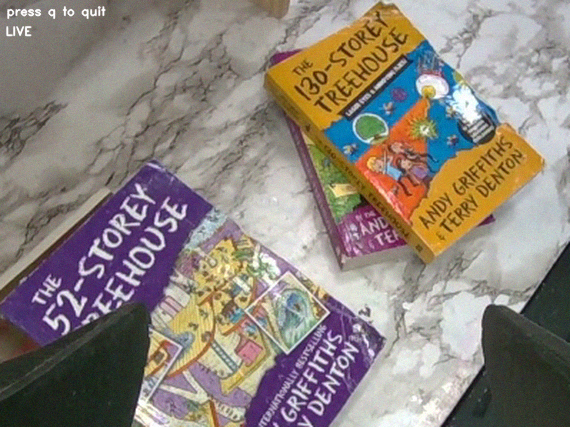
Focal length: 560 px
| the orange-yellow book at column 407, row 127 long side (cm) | 19.7 |
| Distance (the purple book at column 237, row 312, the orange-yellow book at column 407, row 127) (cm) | 20.1 |
